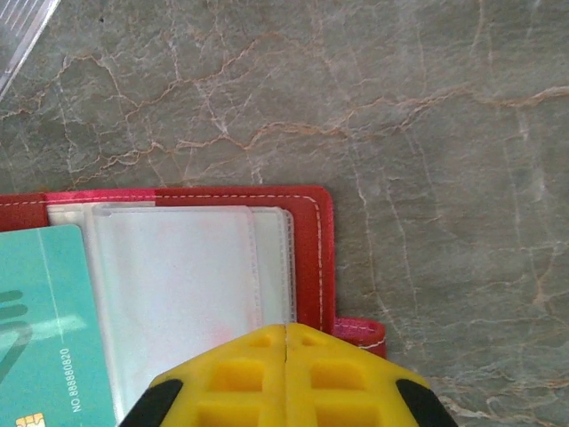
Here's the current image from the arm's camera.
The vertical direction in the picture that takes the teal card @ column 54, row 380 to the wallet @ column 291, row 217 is up.
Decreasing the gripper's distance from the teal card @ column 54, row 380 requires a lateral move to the left.
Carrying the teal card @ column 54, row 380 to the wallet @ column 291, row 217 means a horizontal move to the right in the frame.
